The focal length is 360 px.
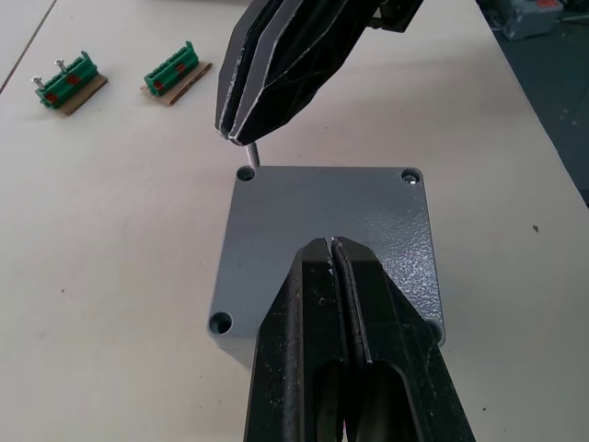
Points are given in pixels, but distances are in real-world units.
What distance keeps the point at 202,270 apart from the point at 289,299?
0.412 feet

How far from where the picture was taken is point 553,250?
0.190m

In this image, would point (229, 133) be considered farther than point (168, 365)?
No

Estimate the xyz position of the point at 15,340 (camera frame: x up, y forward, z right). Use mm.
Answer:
(-60, 174, -137)

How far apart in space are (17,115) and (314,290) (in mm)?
298

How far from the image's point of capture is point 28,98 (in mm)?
272

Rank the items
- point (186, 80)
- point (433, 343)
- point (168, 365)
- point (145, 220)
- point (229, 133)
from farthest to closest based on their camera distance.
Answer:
point (186, 80) > point (145, 220) > point (168, 365) > point (229, 133) > point (433, 343)

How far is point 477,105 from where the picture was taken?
0.245 m

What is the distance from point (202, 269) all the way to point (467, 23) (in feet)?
0.959

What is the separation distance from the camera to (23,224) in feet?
0.691

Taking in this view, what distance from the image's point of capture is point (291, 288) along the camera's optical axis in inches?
2.97

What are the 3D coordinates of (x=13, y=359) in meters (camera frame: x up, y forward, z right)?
(-0.067, 0.170, -0.135)

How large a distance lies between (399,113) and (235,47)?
154 millimetres

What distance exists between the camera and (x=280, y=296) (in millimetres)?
76

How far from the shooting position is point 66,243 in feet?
0.662

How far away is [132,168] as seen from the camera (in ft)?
0.749

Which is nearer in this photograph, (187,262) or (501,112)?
(187,262)

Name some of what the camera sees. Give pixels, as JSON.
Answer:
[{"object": "grey lid", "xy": [332, 230]}, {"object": "small screw", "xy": [252, 156]}]
